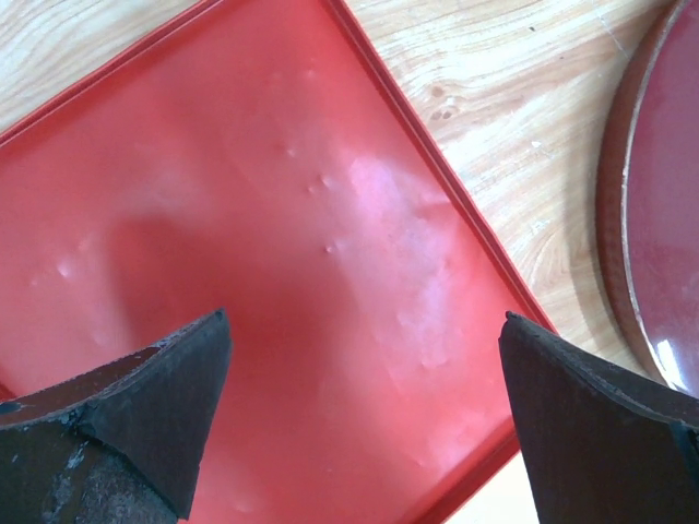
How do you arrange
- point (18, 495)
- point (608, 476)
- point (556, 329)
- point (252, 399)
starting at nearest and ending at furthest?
point (18, 495) < point (608, 476) < point (252, 399) < point (556, 329)

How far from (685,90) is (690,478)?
268 millimetres

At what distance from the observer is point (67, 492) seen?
2.72 inches

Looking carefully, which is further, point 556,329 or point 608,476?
point 556,329

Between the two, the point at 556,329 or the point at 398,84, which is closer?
the point at 398,84

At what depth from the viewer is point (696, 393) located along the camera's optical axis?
0.267 metres

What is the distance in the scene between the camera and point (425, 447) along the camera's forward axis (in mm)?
232

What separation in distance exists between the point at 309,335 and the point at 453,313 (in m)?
0.071

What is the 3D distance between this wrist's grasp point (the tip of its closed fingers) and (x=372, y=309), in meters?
0.070

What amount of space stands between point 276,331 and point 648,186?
214 mm

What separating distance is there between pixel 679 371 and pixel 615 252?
0.325 ft

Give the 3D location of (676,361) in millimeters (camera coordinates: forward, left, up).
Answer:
(270, -195, -60)

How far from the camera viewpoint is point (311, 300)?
21.1cm

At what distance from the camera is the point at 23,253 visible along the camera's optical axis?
0.595 feet

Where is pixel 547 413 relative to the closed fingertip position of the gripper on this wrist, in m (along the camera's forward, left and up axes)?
(-0.041, -0.042, -0.017)

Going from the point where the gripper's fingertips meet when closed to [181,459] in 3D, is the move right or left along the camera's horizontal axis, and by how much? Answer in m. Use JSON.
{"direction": "left", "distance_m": 0.044}

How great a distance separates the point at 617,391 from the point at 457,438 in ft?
0.541

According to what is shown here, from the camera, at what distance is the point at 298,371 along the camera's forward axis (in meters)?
0.212

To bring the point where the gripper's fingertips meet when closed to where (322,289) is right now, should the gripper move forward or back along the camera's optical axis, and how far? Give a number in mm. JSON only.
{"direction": "forward", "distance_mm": 63}

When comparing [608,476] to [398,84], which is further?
[398,84]

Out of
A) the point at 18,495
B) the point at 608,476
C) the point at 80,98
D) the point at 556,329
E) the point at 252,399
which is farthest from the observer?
the point at 556,329

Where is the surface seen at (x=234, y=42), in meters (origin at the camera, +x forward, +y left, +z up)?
(0.194, 0.047, 0.090)

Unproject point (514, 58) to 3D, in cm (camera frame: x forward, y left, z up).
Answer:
(22.7, -8.1, 9.9)

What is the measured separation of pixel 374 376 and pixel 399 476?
2.12 inches

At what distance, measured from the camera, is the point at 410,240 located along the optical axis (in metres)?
0.221

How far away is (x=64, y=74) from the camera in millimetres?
180

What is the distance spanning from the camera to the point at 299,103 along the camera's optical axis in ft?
0.665
